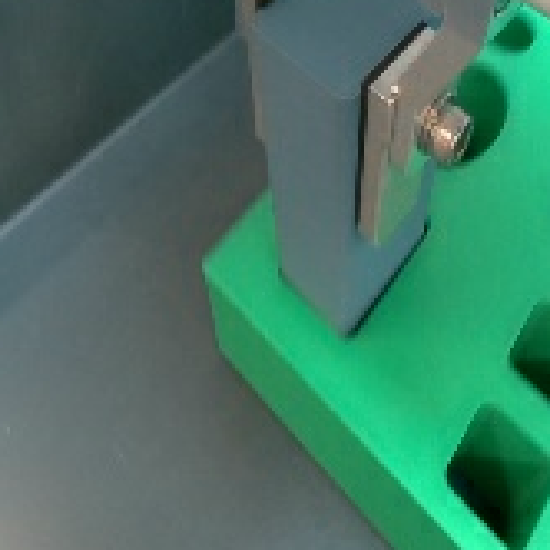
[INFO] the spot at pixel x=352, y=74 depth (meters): 0.113
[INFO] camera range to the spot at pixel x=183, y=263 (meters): 0.249
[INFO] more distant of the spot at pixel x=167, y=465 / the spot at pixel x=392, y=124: spot at pixel x=167, y=465
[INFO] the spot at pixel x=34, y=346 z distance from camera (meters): 0.233
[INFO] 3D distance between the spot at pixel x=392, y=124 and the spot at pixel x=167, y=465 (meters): 0.144
